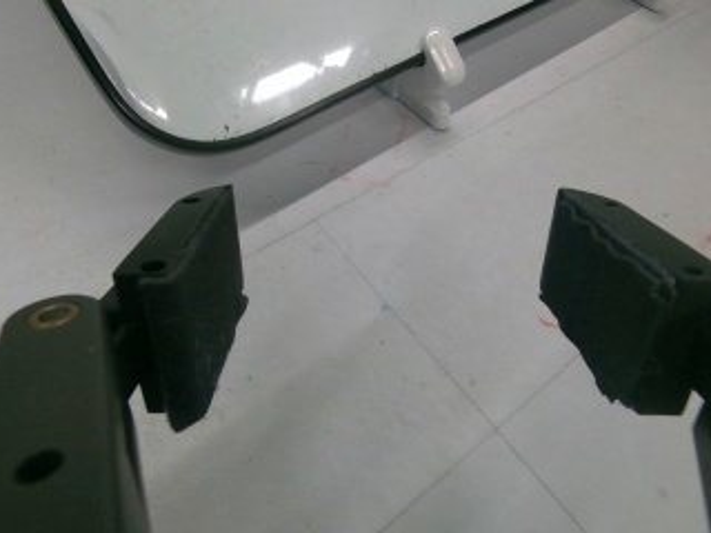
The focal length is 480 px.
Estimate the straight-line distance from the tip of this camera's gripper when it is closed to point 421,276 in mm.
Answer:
60

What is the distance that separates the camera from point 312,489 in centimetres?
12.7

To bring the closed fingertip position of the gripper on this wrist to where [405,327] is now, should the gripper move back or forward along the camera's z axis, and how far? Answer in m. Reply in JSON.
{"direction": "forward", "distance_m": 0.047}

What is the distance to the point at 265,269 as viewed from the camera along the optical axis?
163 mm

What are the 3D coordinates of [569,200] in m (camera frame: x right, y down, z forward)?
(0.045, -0.014, 0.099)

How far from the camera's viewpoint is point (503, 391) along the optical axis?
5.70 inches

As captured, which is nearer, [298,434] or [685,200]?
[298,434]

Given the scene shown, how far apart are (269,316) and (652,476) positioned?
0.397ft

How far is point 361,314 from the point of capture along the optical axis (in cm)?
15.6

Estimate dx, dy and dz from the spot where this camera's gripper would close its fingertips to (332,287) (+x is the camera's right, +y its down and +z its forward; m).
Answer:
(-0.014, 0.012, 0.053)

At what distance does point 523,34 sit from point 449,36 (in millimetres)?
88

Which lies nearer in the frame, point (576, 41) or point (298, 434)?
point (298, 434)

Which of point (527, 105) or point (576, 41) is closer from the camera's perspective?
point (527, 105)

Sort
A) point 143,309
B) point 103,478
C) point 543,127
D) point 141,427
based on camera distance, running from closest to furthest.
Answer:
point 103,478, point 143,309, point 141,427, point 543,127

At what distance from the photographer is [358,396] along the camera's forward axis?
142 mm

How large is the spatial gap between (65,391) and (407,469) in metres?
0.10

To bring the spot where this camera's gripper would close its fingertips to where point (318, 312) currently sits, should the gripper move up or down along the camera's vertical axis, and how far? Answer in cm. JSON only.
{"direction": "down", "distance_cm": 1.9}

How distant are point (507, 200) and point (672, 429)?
0.307 feet

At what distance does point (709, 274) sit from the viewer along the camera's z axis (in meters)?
0.07

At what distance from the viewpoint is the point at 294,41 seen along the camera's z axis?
15.9cm

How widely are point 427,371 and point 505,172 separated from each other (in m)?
0.09

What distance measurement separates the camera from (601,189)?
7.54 inches

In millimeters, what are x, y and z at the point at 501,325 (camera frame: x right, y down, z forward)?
(48, 19, 157)

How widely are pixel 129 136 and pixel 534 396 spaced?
0.583ft

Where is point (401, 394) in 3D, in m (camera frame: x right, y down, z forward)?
(0.014, 0.038, 0.143)

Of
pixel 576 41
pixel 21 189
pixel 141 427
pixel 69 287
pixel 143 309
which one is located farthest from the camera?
pixel 576 41

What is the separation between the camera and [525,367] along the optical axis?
5.88 inches
